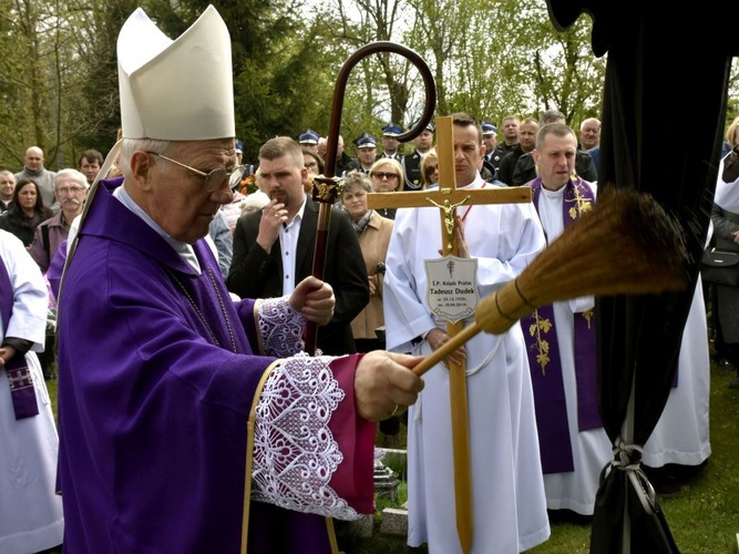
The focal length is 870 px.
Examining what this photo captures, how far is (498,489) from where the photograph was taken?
487 cm

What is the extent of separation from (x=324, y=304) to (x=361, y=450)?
3.67 feet

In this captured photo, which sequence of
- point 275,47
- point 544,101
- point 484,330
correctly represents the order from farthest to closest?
point 275,47 → point 544,101 → point 484,330

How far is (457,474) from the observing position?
481 centimetres

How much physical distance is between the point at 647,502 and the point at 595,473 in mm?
2626

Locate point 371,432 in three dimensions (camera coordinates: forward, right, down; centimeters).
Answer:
(211, 1, 38)

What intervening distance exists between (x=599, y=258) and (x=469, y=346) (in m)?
3.05

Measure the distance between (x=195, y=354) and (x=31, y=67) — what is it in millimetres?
16412

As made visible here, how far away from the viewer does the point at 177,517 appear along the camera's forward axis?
7.19 feet

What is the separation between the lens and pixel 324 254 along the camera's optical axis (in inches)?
125

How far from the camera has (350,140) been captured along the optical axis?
26.2 m

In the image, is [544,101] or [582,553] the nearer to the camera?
[582,553]

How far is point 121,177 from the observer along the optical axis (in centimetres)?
280

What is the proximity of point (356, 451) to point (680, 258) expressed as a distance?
918mm

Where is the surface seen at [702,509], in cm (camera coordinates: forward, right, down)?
(592, 229, 159)

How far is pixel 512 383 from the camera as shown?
5.04 metres

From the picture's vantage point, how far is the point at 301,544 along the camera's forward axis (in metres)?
2.70

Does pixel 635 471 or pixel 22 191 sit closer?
pixel 635 471

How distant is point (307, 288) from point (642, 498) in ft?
5.04

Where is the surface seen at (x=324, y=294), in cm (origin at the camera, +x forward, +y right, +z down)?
(317, -17, 6)

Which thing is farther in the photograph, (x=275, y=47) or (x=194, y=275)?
(x=275, y=47)

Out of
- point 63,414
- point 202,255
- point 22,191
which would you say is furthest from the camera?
point 22,191

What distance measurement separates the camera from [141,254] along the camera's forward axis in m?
2.52
